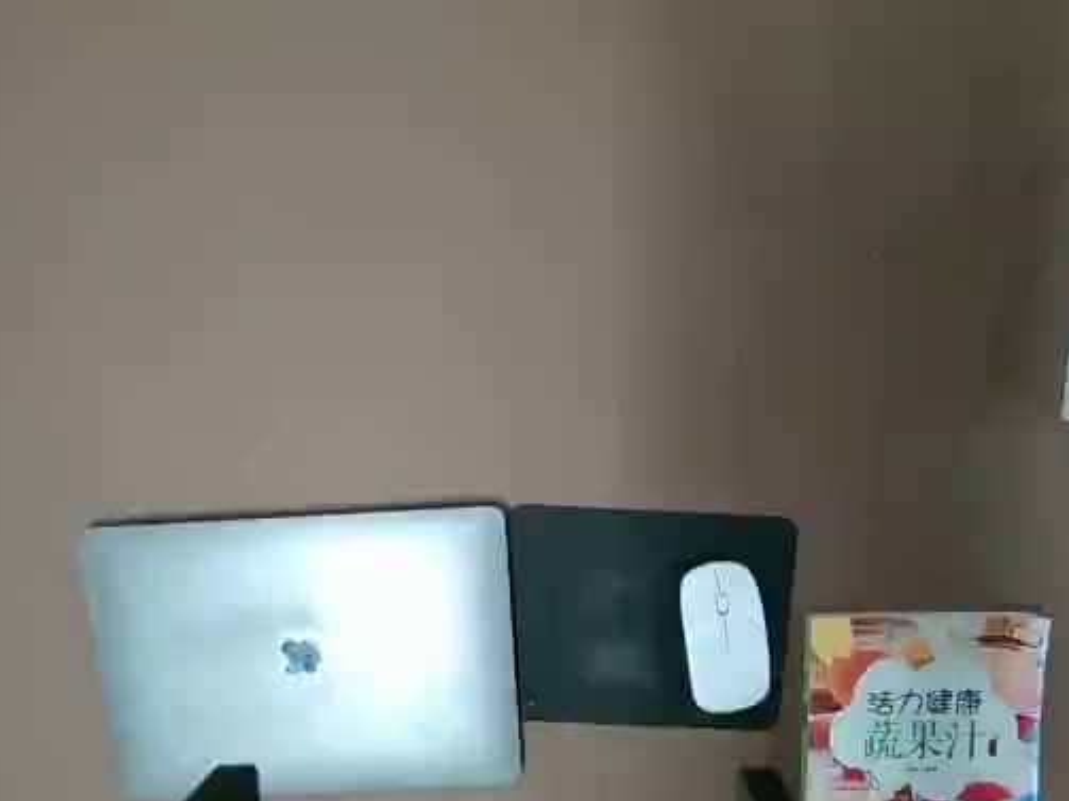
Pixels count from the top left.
Estimate the white mouse at 723,636's real width, not how big it looks in the image. Answer in mm.
~57mm
Could you tell me how long the white mouse at 723,636 is in the real world (mm)?
~112mm
what is distance between the thin colourful book at 925,761 and the flat silver-grey laptop at 300,653
Answer in mm.
~467mm
